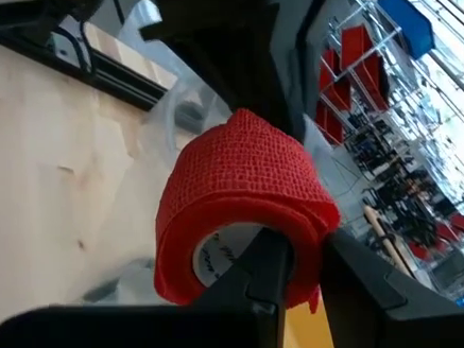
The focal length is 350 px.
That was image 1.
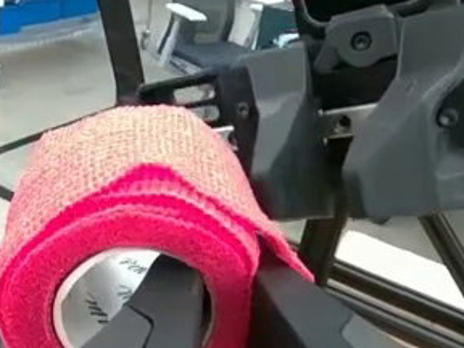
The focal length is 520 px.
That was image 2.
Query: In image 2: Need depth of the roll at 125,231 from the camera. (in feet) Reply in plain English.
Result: 0.3 feet from the camera.
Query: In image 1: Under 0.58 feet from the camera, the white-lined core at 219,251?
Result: Yes.
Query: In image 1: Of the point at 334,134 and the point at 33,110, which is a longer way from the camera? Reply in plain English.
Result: The point at 334,134 sits farther back.
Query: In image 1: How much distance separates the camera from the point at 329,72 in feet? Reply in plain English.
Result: The point at 329,72 sits about 9.6 feet away.
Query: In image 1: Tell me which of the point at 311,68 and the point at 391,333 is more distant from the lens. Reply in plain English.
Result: Farther: the point at 311,68
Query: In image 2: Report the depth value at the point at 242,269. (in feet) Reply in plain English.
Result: About 0.3 feet from the camera.
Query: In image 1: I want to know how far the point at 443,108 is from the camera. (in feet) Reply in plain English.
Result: The camera is 12.0 feet from the point at 443,108.
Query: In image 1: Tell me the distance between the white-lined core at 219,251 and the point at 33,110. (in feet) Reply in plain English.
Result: ~1.3 feet
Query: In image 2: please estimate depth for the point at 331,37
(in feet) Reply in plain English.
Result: That's 0.6 feet.
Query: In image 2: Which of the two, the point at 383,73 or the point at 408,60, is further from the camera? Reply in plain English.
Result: The point at 383,73, it's more distant.
